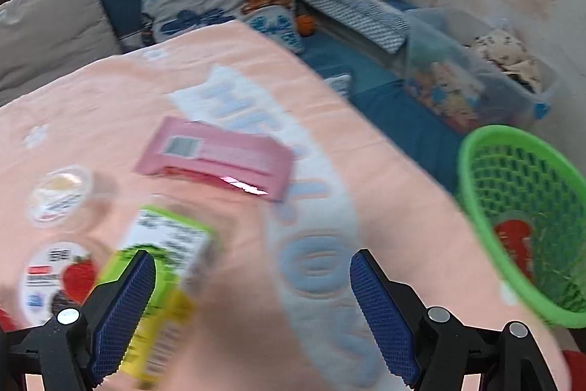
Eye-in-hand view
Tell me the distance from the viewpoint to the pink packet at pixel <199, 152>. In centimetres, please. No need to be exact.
25 centimetres
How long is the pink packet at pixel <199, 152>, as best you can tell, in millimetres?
125 millimetres
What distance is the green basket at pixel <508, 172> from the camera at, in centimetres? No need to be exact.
32 centimetres
